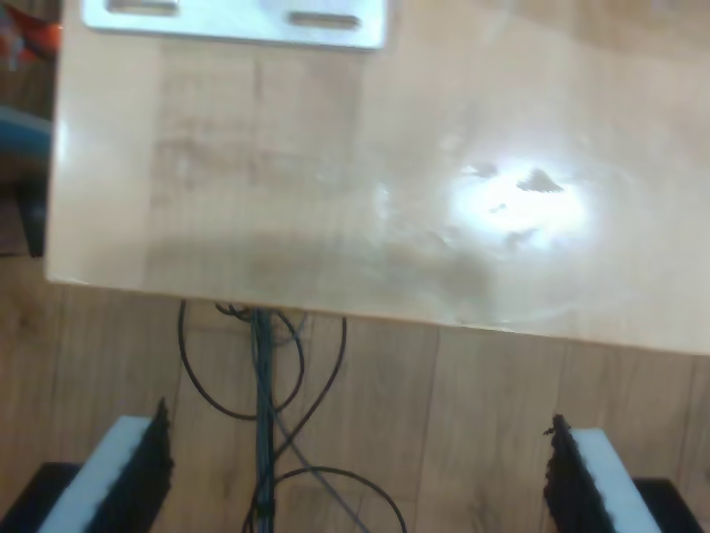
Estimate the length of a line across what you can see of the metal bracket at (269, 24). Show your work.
Actual span ≈ 13.0 cm
Endpoints: (84, 24), (386, 24)
Span in pixels = 386 - 84 = 302 px
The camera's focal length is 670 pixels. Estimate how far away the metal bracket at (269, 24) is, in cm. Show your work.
Distance from the camera = focal length * actual span / span in pixels = 670 * 13.0 / 302 = 28.8 cm
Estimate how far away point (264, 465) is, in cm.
110.2
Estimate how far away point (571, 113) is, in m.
0.30
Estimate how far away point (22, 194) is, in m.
1.04
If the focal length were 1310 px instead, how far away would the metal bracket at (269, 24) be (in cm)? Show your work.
Distance from the camera = focal length * actual span / span in pixels = 1310 * 13.0 / 302 = 56.4 cm
